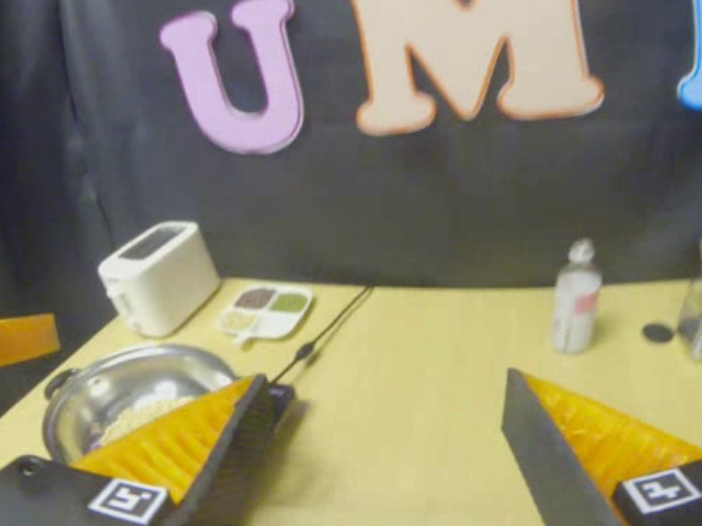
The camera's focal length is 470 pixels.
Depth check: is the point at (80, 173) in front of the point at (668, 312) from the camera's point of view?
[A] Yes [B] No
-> [B]
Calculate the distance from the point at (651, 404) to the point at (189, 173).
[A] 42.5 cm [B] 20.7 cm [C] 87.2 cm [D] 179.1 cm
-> [C]
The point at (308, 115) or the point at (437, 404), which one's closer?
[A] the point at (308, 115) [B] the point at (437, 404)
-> [B]
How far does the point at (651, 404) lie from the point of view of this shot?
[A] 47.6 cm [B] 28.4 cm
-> [A]
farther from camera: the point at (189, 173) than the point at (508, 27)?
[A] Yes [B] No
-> [A]
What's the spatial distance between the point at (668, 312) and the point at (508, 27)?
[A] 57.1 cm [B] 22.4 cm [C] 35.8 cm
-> [A]
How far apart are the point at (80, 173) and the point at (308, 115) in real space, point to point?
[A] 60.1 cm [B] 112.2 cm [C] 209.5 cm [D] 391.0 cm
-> [A]
